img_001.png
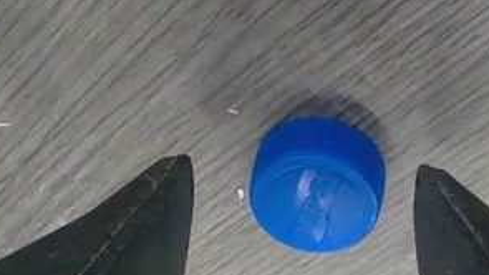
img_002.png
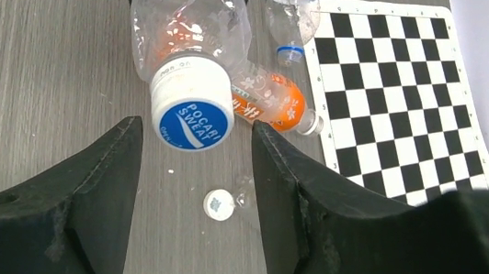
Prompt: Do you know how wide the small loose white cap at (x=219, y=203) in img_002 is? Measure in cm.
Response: 3.2

